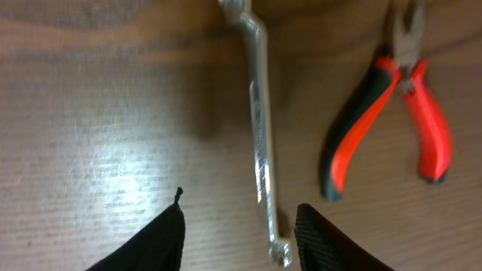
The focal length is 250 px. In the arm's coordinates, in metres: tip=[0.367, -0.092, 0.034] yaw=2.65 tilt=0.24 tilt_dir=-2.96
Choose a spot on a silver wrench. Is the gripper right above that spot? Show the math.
Silver wrench: at (242, 17)
Going straight down, the gripper lands at: (223, 174)
Gap right in the picture: about 0.009 m
Gap up in the picture: about 0.080 m
Picture right, in the arm's axes = (cos(yaw), sin(yaw)) = (cos(2.65), sin(2.65)) = (-0.882, 0.472)
Picture up, in the arm's axes = (-sin(yaw), cos(yaw)) = (-0.472, -0.882)
Move = gap right * picture right + gap up * picture up = 0.009 * (-0.882, 0.472) + 0.080 * (-0.472, -0.882) = (-0.046, -0.066) m
Goal = tip + move = (0.367, -0.092) + (-0.046, -0.066) = (0.321, -0.158) m
Distance to move = sqrt((-0.046)^2 + (-0.066)^2) = 0.080 m
Lined up (within 0.02 m)? 0.080 >= 0.02, so no
